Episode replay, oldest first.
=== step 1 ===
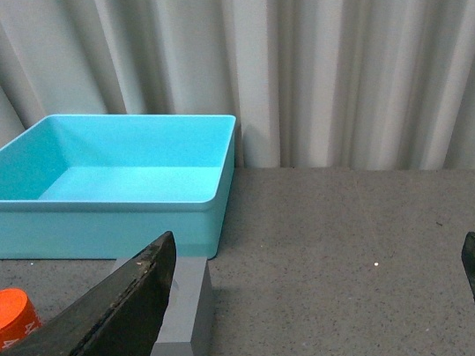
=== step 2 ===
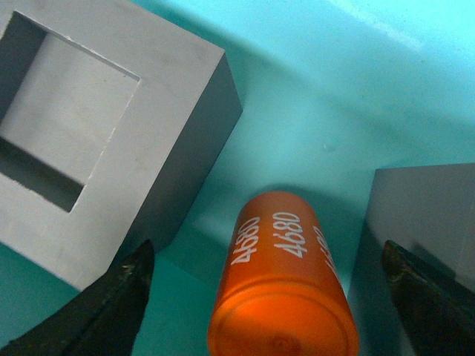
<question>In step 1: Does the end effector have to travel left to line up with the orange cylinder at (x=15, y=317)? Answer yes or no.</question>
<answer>Yes</answer>
